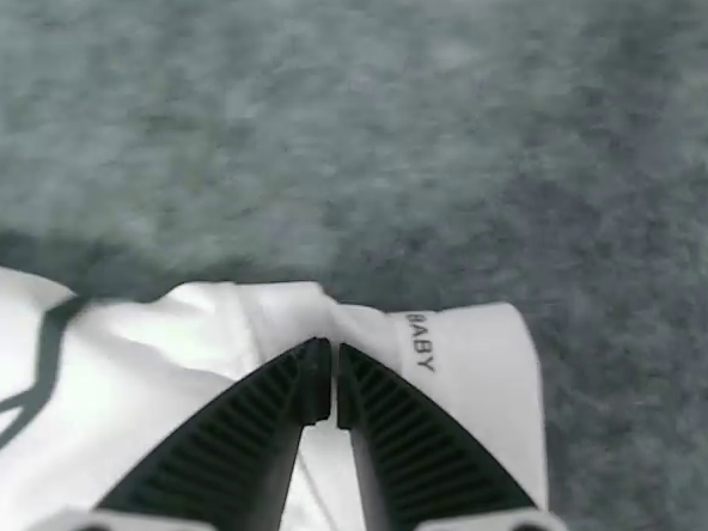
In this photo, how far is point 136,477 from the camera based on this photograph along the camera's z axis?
0.282 feet

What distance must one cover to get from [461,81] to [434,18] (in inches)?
0.56

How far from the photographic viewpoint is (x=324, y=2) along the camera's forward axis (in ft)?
0.377

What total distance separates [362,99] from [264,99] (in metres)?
0.021

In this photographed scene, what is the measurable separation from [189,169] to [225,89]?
19 mm

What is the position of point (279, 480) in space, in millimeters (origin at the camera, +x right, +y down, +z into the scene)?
(-14, 39, 98)

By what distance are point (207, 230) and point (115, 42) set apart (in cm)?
4.3

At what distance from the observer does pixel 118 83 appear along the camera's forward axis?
11.6 centimetres

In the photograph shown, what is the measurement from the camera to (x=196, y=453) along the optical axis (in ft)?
0.301

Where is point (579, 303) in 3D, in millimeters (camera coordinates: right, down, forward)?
(53, 9, 125)

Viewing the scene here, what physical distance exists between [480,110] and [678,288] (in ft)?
0.206

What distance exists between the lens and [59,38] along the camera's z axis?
115 millimetres

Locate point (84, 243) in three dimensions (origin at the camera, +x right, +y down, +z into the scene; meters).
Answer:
(-0.059, -0.005, 0.121)

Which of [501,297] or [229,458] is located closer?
[229,458]

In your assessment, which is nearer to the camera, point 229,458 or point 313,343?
point 229,458

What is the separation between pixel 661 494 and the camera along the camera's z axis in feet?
0.434

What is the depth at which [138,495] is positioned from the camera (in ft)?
0.272

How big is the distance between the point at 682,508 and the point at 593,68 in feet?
0.359

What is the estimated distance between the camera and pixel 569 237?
4.84 inches

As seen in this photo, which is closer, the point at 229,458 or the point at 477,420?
the point at 229,458

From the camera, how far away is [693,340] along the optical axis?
0.127 meters
